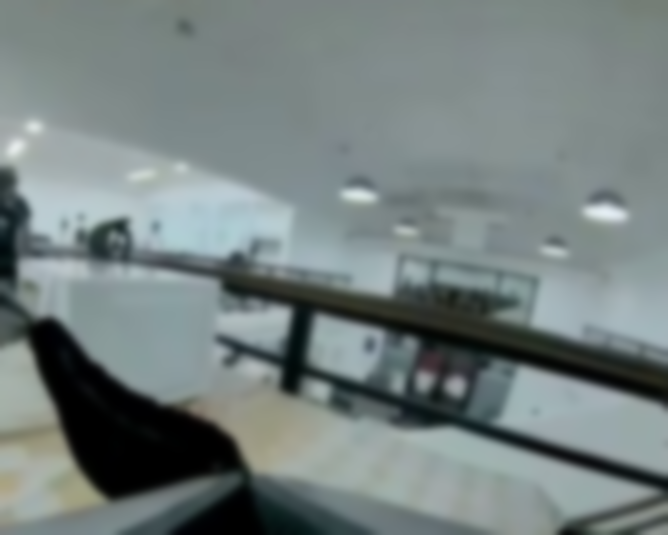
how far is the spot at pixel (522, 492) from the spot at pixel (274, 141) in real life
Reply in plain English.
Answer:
I get 4.45 m.
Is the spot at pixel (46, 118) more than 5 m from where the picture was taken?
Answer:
No.
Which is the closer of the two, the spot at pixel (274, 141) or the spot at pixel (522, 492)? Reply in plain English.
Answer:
The closer one is the spot at pixel (522, 492).
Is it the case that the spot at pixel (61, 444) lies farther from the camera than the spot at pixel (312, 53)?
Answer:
No.
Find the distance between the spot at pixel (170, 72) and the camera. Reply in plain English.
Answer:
About 2.72 m.
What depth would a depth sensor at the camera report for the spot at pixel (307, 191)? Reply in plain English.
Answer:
Its depth is about 5.28 m.
